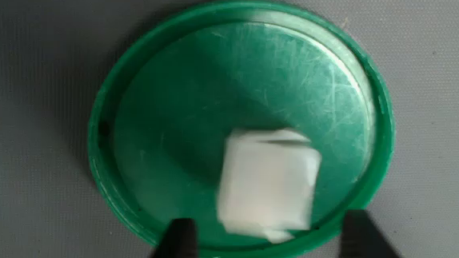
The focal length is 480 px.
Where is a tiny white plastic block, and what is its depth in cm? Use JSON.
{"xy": [267, 180], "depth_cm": 14.4}
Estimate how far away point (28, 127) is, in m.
0.138
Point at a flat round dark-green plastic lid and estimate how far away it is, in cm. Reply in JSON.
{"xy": [149, 61], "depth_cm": 12.9}
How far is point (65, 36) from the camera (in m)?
0.127
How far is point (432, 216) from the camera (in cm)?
16.8
